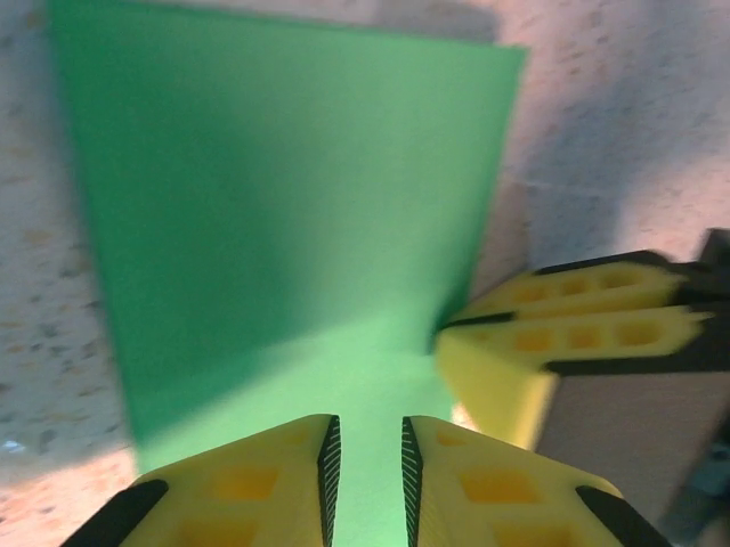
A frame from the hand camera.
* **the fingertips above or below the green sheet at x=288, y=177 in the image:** Below
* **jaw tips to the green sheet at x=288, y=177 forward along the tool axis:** 2.2 centimeters
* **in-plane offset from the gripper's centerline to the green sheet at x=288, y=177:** Left by 1.7 centimeters and up by 4.9 centimeters
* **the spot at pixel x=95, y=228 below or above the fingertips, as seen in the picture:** Above
